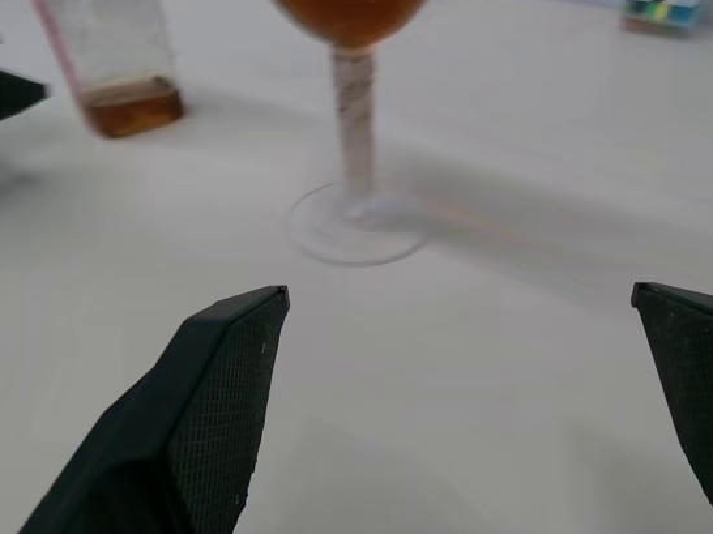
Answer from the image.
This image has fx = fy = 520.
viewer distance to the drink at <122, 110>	32.3 centimeters.
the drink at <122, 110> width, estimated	3.1 centimeters.
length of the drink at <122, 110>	5.7 centimeters.
